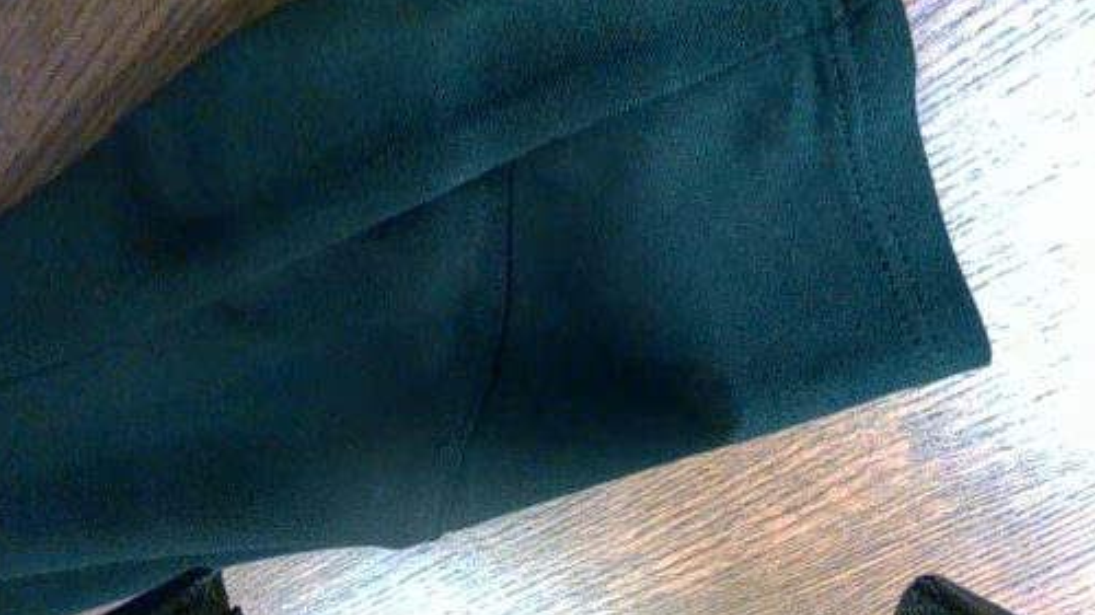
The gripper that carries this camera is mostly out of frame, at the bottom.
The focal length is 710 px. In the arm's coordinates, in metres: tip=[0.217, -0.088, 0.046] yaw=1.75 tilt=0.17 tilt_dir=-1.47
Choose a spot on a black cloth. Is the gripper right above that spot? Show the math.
Black cloth: pixel (500, 241)
Going straight down, the gripper lands at: (609, 420)
Offset right in the picture ≈ -0.022 m
Offset up in the picture ≈ 0.035 m
Picture right, in the arm's axes = (cos(yaw), sin(yaw)) = (cos(1.75), sin(1.75)) = (-0.178, 0.984)
Picture up, in the arm's axes = (-sin(yaw), cos(yaw)) = (-0.984, -0.178)
Move = offset right · picture right + offset up · picture up = -0.022 · (-0.178, 0.984) + 0.035 · (-0.984, -0.178) = (-0.031, -0.028) m
New position = tip + move = (0.217, -0.088) + (-0.031, -0.028) = (0.186, -0.116) m
Length of the move = √((-0.031)² + (-0.028)²) = 0.042 m
Lined up (within 0.02 m)? 0.042 ≥ 0.02, so no
